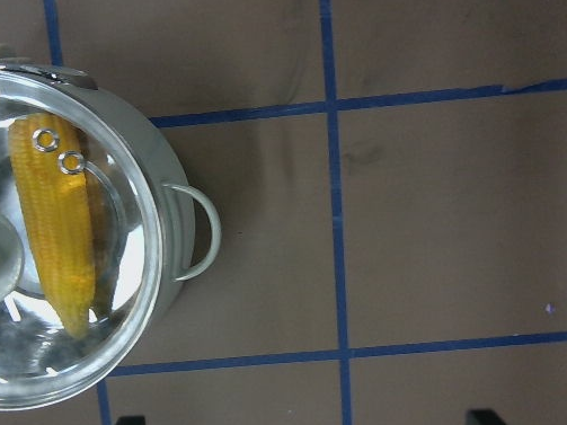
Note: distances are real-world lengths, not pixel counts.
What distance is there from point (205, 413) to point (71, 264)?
0.22 m

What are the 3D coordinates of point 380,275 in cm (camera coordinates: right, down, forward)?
(9.3, 6.1, 50.0)

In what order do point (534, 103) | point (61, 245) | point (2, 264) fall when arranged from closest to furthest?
1. point (2, 264)
2. point (61, 245)
3. point (534, 103)

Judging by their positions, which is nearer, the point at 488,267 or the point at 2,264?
the point at 2,264

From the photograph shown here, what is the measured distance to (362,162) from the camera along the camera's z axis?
0.48 meters

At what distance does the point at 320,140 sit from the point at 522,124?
0.600ft

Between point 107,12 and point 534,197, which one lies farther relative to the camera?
point 534,197

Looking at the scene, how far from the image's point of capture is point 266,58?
18.41 inches

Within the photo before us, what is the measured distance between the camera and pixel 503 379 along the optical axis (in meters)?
0.52

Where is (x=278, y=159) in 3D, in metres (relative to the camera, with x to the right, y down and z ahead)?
(-0.004, -0.049, 0.482)

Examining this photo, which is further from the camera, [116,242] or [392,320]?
[392,320]

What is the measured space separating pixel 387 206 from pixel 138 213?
0.24 meters

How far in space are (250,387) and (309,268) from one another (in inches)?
5.31

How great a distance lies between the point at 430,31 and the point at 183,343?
370mm

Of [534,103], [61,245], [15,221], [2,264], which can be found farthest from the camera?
[534,103]

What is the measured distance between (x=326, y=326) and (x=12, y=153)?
1.032 feet

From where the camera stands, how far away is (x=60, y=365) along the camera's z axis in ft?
1.28

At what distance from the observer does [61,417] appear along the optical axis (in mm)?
518

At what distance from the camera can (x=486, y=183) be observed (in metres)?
0.49

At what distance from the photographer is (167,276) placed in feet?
1.21

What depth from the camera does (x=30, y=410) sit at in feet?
1.69

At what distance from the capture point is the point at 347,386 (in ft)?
1.70

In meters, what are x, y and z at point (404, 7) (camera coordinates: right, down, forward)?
(0.105, -0.179, 0.463)
